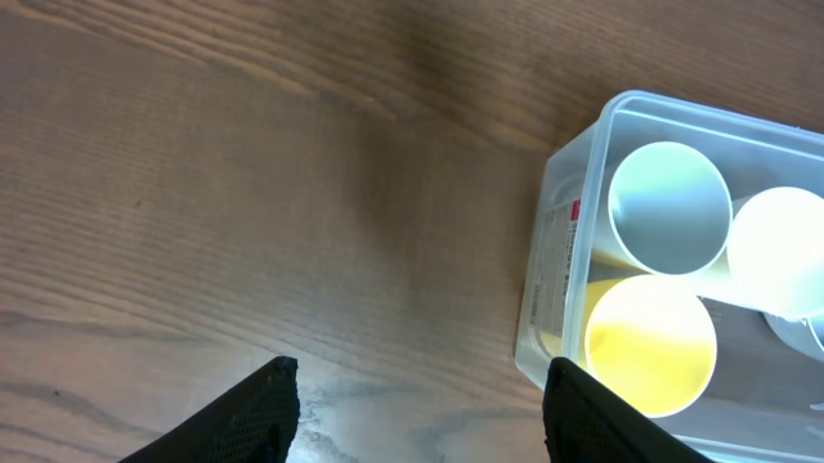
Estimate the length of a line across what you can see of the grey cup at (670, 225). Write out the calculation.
Real size ≈ 7.3 cm
Endpoints: (670, 142), (670, 273)
Apparent size = 273 - 142 = 131 px
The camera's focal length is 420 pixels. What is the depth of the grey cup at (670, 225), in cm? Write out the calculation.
Distance = focal length · real size / apparent size = 420 · 7.3 / 131 = 23.4 cm
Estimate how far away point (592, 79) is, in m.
0.33
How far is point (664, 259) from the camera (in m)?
0.23
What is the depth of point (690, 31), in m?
0.34
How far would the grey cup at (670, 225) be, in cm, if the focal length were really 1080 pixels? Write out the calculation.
Distance = focal length · real size / apparent size = 1080 · 7.3 / 131 = 60.2 cm
